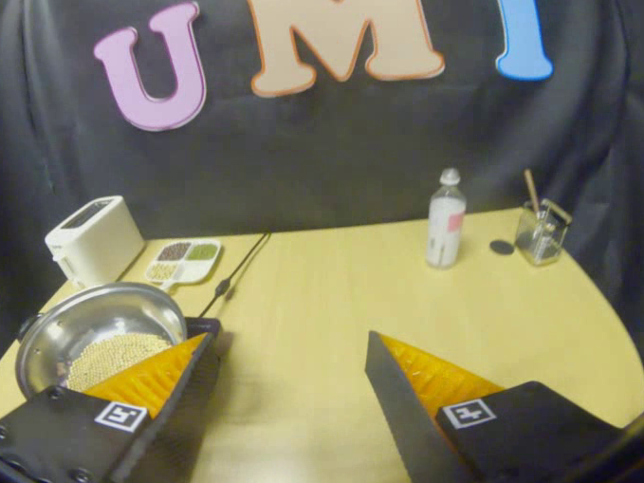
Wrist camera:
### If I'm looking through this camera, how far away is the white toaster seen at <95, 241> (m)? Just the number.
0.472

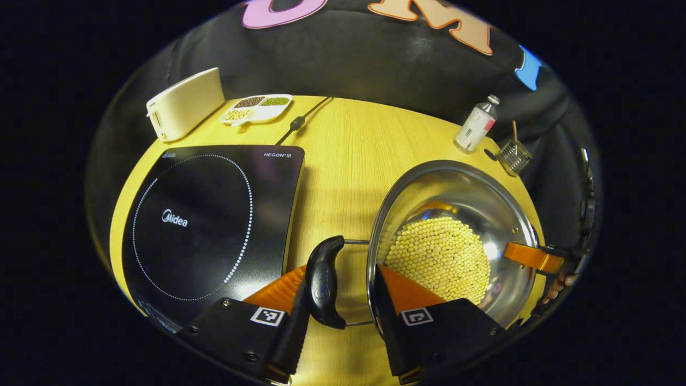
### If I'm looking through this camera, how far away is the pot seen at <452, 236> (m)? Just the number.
0.188

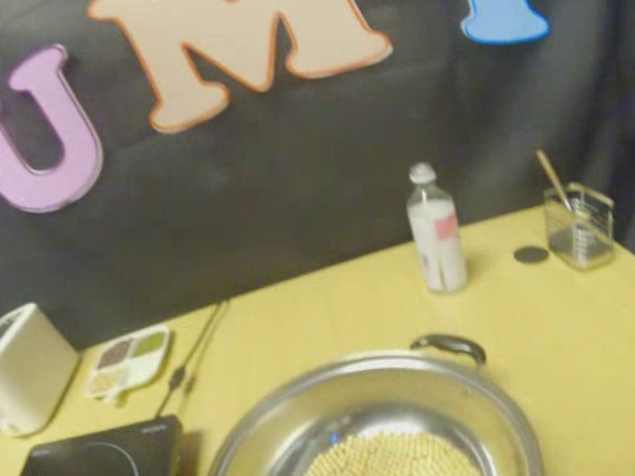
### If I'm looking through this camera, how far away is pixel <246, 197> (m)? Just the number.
0.642

